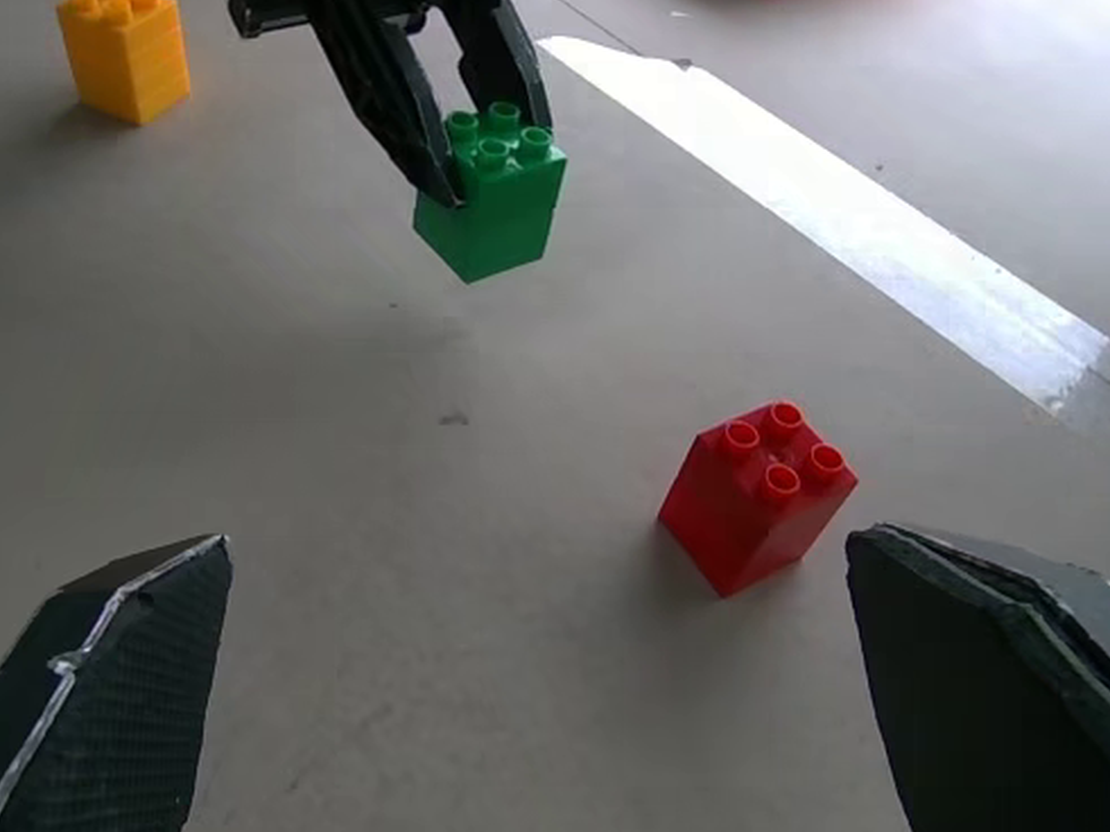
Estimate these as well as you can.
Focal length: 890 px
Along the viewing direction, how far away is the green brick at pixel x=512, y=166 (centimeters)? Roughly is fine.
26 cm
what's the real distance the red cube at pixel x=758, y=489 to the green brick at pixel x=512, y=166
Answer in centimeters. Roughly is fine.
12 cm
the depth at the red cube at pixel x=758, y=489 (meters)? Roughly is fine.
0.22 m
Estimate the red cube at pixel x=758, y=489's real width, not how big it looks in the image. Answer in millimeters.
45 mm
